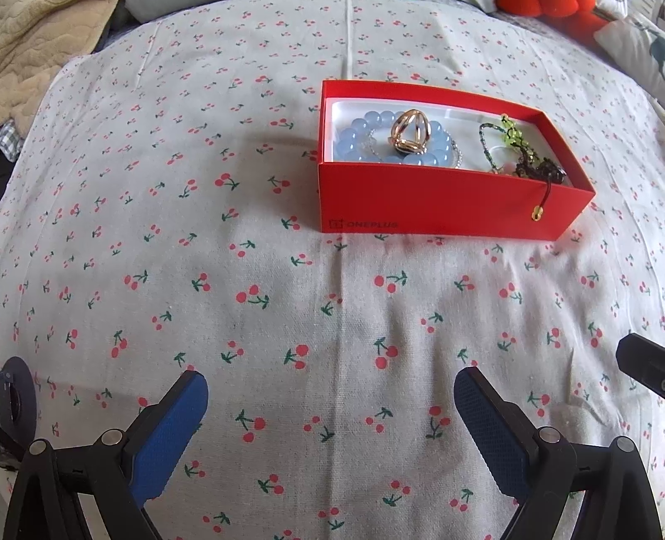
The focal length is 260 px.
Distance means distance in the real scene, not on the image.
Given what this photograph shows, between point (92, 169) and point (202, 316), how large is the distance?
228mm

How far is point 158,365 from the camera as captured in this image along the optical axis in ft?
0.485

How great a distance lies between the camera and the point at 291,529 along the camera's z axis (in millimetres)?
108

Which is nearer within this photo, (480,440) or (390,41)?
(480,440)

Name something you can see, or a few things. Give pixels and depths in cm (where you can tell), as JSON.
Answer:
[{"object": "red box", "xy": [449, 207], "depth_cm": 16.4}, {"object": "pale blue bead bracelet", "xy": [361, 141]}]

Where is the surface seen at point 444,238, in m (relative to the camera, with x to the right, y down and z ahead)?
(0.072, -0.026, 0.186)

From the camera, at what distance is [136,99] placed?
28.1cm

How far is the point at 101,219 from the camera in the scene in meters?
0.193

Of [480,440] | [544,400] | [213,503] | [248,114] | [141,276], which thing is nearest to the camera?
[480,440]

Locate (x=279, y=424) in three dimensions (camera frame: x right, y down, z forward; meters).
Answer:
(-0.026, 0.071, 0.135)

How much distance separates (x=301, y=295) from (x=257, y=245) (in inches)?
1.66

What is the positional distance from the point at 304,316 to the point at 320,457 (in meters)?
0.074

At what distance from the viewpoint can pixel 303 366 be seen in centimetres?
15.1

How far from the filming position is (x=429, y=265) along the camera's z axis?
0.177m

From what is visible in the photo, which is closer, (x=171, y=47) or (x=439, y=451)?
(x=439, y=451)

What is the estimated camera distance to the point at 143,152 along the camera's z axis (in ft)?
0.738

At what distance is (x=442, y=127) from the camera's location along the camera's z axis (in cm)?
18.7

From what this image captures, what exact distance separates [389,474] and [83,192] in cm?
33.4
